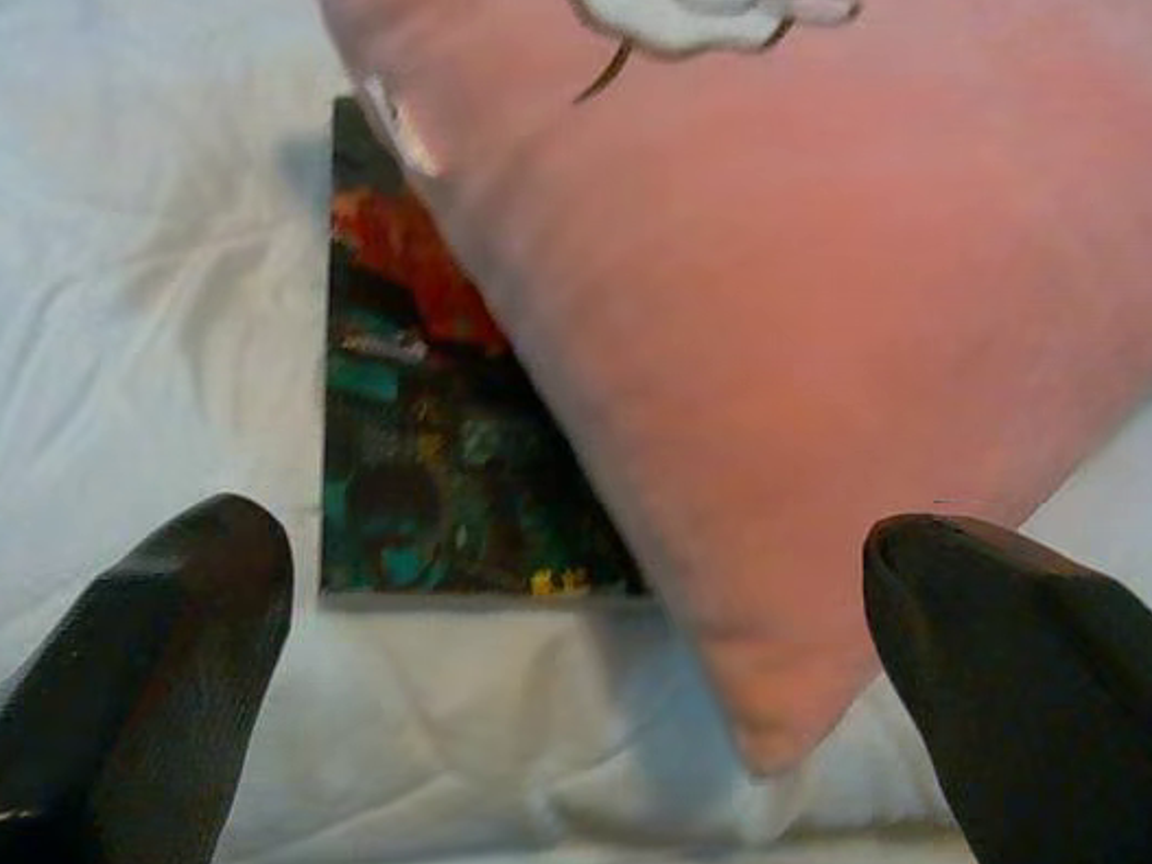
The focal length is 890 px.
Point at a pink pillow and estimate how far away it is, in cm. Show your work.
Pixel: (840, 274)
Opposite edges: (750, 57), (750, 757)
Size in pixels = 757 − 57 = 700 px
Actual size ≈ 17.9 cm
Depth = focal length × actual size / size in pixels = 890 × 17.9 / 700 = 22.8 cm
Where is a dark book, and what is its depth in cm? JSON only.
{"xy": [438, 471], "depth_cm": 29.5}
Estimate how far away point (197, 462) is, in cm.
28.6
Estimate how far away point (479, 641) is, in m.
0.283
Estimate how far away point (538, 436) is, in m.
0.308
